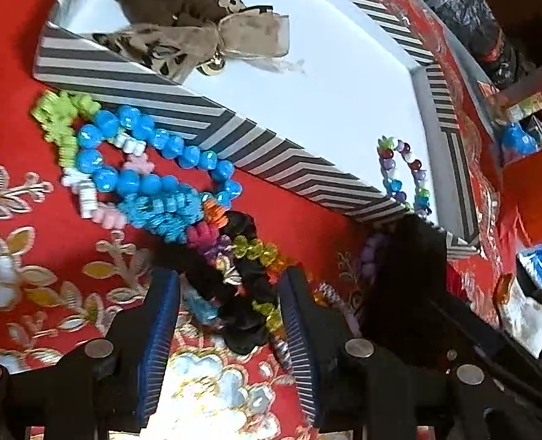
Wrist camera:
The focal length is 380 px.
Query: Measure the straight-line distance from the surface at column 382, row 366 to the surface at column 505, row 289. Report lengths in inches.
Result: about 15.9 inches
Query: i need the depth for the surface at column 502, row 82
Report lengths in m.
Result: about 0.926 meters
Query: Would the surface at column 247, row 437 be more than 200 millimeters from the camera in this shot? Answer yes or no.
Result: no
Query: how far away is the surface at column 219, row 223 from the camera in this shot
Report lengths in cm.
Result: about 14.8 centimeters
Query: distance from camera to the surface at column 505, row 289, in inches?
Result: about 15.0 inches
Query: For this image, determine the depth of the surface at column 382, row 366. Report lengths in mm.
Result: about 75 millimeters
